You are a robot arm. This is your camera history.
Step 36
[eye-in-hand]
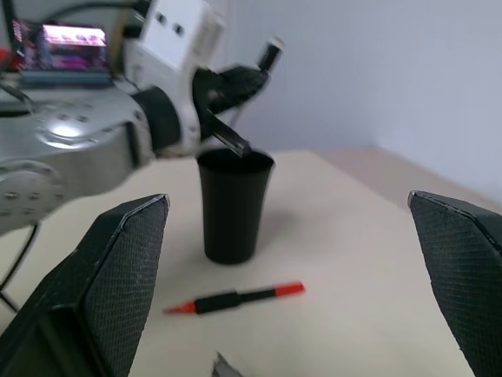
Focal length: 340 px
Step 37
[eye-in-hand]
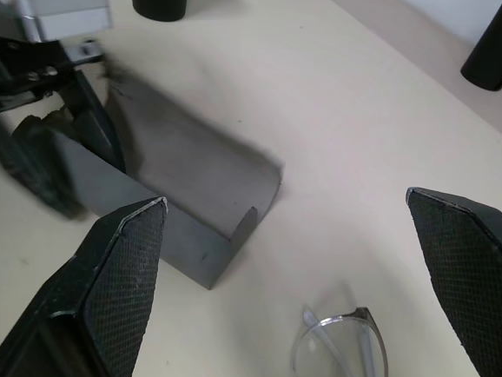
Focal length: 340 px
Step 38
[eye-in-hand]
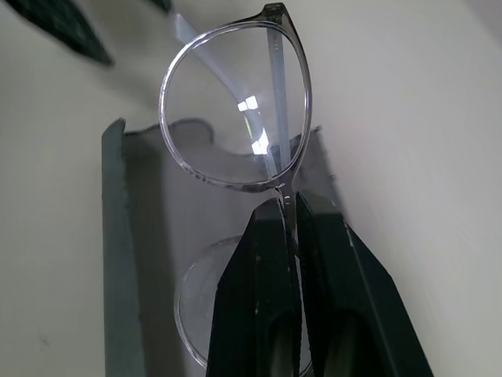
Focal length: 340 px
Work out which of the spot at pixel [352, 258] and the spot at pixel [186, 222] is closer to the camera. spot at pixel [352, 258]
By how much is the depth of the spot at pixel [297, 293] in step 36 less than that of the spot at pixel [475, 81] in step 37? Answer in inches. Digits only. 4.9
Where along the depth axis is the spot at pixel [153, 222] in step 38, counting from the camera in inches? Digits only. 6.9
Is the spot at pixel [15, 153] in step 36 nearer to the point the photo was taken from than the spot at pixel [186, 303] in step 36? yes
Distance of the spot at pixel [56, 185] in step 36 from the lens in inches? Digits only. 7.9
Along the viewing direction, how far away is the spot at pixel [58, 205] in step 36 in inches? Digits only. 8.2
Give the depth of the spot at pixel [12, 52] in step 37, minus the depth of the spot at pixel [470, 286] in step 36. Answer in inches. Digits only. 3.6
